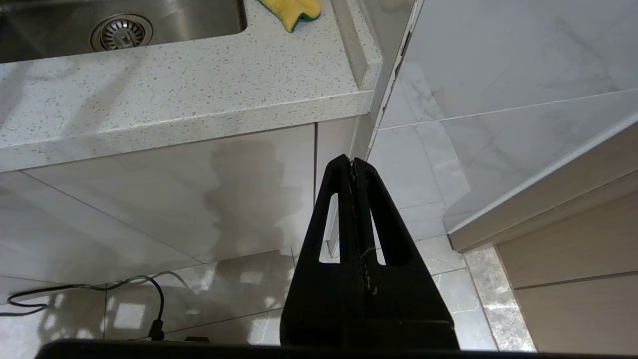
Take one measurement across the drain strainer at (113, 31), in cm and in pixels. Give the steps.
True span ≈ 11.2 cm
Endpoints: (92, 34), (152, 28)
Span in pixels = sqrt((152 - 92)^2 + (34 - 28)^2) = 60 px
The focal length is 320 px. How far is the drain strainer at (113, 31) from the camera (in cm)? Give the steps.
Depth = focal length * true span / span in pixels = 320 * 11.2 / 60 = 59.7 cm
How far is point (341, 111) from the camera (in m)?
0.356
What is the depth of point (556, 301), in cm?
98.0
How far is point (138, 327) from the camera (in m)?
1.166
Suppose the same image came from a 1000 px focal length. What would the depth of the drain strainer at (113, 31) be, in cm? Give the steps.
Depth = focal length * true span / span in pixels = 1000 * 11.2 / 60 = 186.7 cm
